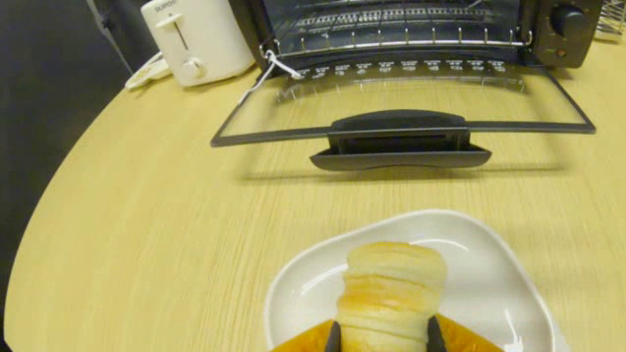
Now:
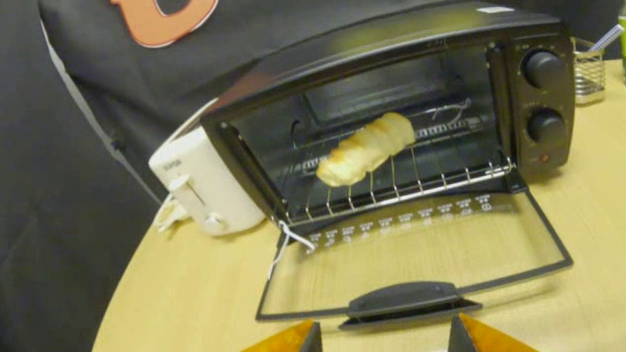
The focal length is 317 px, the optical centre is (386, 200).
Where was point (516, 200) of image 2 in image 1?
[527, 81]
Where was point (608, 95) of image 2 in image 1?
[624, 42]
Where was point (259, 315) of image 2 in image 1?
[218, 138]
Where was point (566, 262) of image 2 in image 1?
[585, 125]
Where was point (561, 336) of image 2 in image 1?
[572, 217]
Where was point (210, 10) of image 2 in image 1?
out of view
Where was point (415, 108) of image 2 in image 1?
out of view
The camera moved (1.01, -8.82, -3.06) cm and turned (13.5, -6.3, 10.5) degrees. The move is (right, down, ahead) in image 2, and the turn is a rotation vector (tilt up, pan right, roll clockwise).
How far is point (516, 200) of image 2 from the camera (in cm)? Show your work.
Same point in image 1: (527, 81)
Lens distortion: too large to triangulate
Depth ≈ 30.3 cm
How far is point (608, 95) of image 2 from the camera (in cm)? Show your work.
Same point in image 1: (624, 42)
Lens distortion: too large to triangulate
Depth ≈ 39.7 cm
